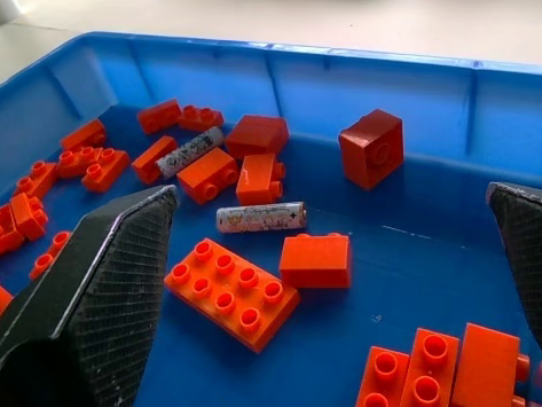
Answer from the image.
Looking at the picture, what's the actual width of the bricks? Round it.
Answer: 3 cm
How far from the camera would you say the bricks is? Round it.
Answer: 20 cm
